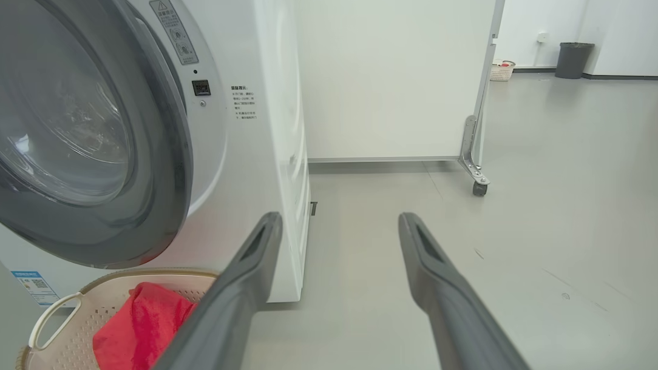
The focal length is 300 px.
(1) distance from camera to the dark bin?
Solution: 303.1 cm.
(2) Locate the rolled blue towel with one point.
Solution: Not in frame.
